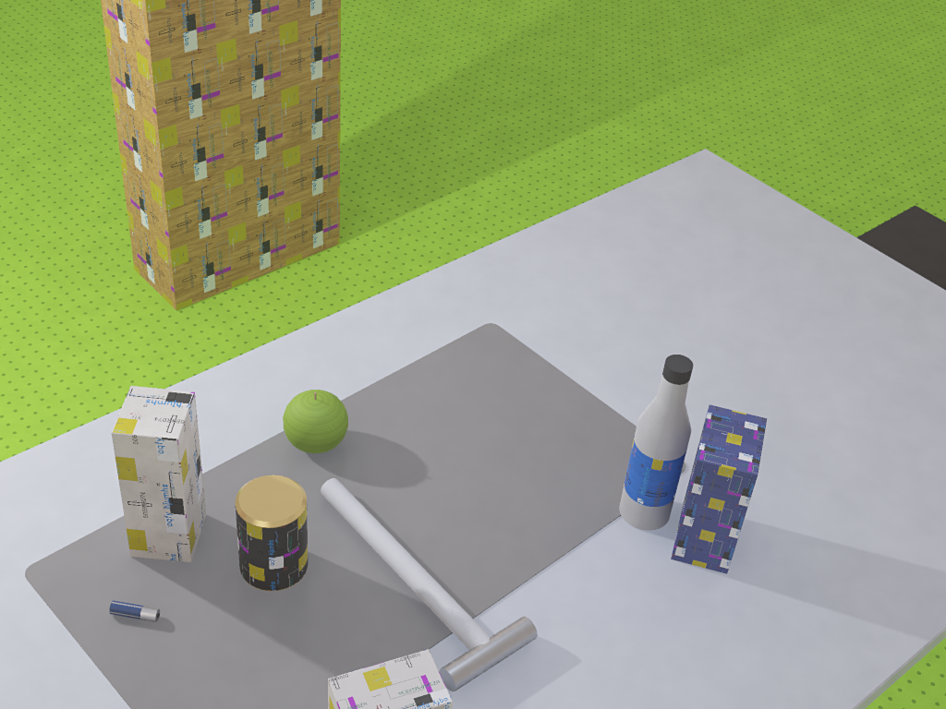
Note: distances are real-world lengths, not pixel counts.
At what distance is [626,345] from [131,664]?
0.783m

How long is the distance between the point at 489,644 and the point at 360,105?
263.4 cm

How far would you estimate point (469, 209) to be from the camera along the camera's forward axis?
3346 mm

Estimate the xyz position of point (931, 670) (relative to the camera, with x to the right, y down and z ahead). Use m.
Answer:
(0.833, 0.575, 2.319)

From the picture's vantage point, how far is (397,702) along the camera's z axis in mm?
1087

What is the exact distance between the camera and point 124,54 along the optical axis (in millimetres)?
2615

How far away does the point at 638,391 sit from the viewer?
65.66 inches

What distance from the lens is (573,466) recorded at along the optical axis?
155.2 cm

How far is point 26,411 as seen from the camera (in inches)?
104.66

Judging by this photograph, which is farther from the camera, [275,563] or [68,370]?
[68,370]

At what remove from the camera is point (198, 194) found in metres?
2.792

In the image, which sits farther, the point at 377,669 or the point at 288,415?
the point at 288,415

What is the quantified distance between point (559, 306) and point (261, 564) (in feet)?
2.090

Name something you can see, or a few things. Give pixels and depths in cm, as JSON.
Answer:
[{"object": "battery", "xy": [134, 611], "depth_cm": 132.6}, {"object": "can", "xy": [272, 532], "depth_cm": 130.9}]

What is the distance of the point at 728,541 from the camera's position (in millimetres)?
1409

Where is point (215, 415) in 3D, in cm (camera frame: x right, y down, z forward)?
(-31.8, 7.6, 157.7)

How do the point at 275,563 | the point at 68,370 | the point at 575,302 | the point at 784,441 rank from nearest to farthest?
the point at 275,563
the point at 784,441
the point at 575,302
the point at 68,370

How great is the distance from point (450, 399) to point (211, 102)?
4.306ft
